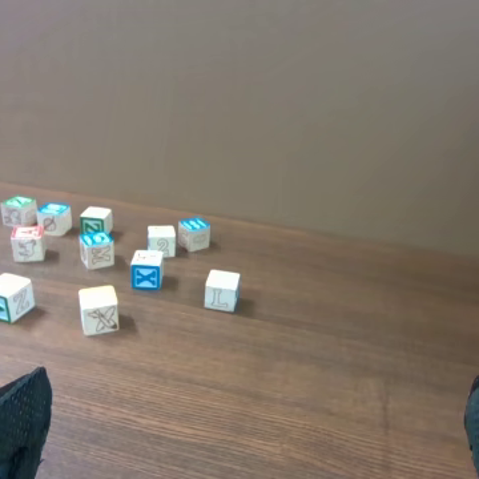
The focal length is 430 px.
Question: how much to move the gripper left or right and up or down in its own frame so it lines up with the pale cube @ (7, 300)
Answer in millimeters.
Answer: left by 219 and down by 131

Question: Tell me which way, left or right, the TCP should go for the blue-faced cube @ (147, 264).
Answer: left

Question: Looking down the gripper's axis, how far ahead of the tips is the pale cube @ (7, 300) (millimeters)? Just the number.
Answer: 240

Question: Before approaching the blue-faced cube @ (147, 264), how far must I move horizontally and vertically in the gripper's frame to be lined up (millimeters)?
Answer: left by 118 and down by 137

